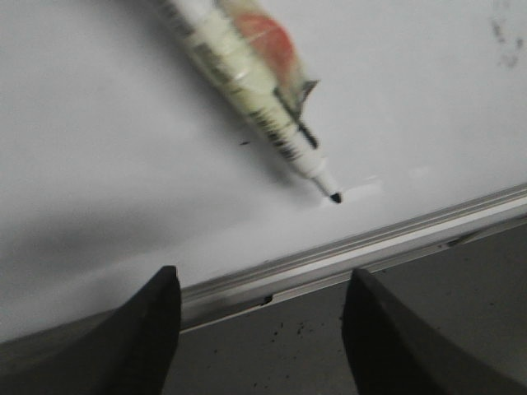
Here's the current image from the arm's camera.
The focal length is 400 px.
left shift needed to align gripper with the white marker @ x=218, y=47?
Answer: yes
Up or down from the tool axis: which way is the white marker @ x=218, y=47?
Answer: up
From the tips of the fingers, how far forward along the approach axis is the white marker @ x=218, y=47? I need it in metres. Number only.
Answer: 0.02
